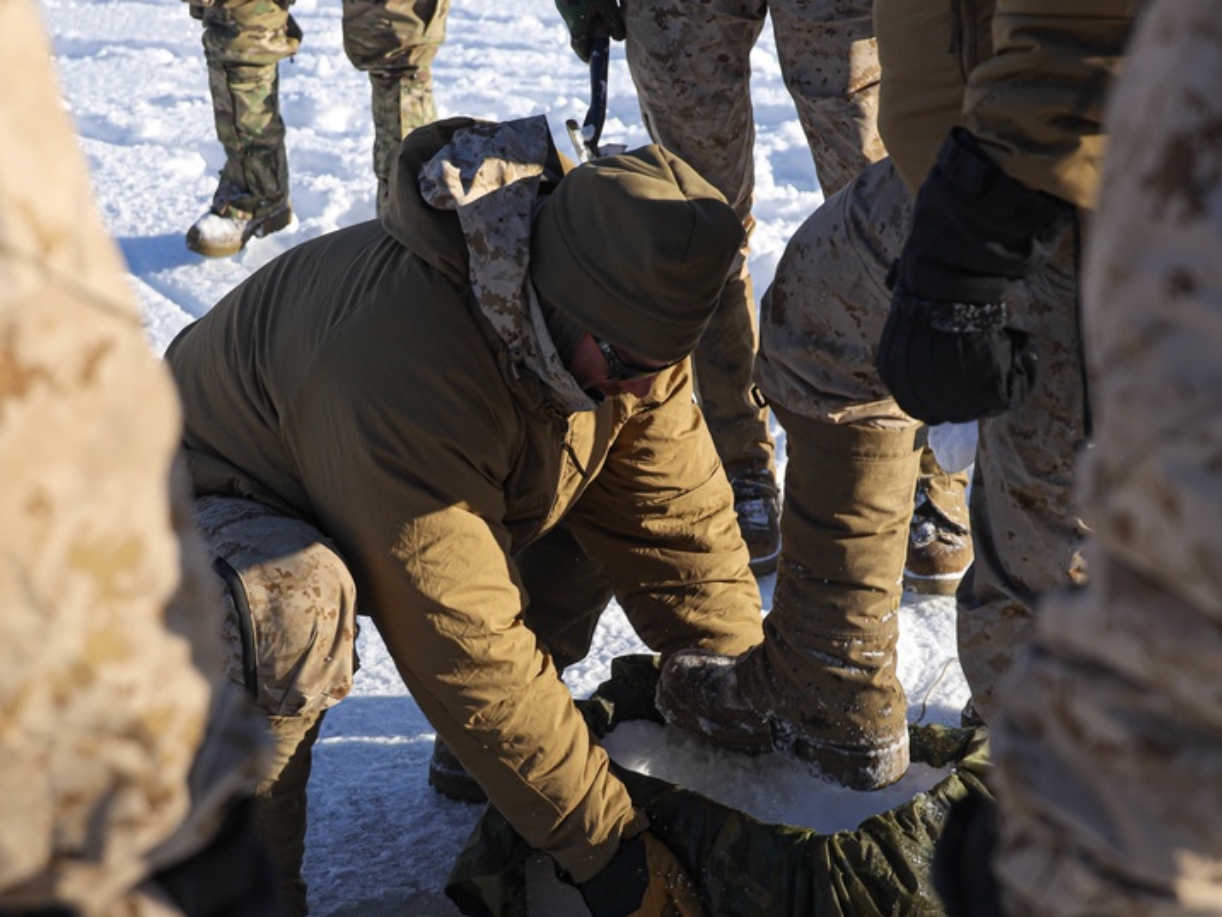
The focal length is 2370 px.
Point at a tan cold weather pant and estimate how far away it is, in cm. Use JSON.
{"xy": [284, 654], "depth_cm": 262.7}
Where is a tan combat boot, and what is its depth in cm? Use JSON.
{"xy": [821, 615], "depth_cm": 283.2}
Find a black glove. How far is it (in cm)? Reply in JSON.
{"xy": [965, 289], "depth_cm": 236.0}
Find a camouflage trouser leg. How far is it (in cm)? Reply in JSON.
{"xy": [1028, 489], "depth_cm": 258.7}
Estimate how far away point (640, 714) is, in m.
2.996
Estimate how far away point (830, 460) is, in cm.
280.1
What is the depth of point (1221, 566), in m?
1.600
